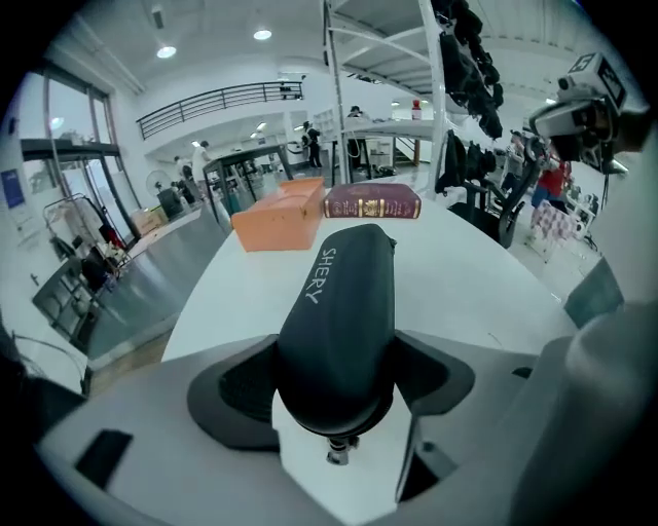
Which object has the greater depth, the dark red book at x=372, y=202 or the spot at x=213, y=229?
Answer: The spot at x=213, y=229.
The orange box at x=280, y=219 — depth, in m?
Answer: Around 0.248 m.
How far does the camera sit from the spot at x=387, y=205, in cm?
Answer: Around 32.9 cm.
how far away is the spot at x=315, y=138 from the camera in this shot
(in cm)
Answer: Around 373.5 cm.
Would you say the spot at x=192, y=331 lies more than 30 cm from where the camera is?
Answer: No.
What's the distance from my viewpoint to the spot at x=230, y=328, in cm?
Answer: Around 16.4 cm.
